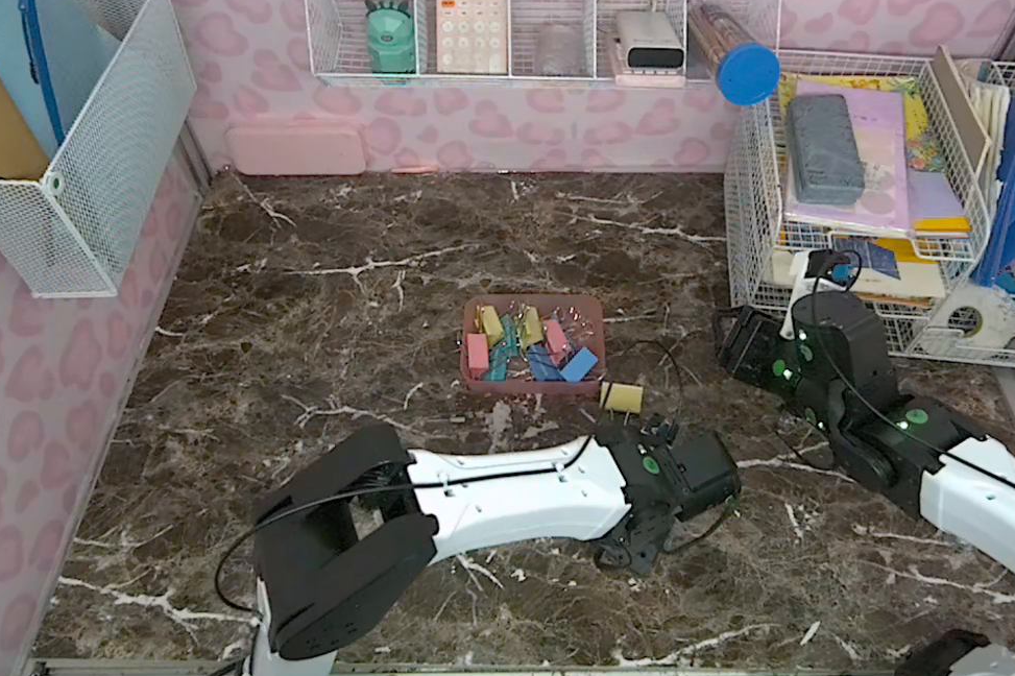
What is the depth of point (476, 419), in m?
0.969
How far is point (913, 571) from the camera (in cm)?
84.8
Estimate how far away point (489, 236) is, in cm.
115.6
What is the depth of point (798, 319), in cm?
62.7
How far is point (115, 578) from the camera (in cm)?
85.2
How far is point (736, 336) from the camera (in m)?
0.746
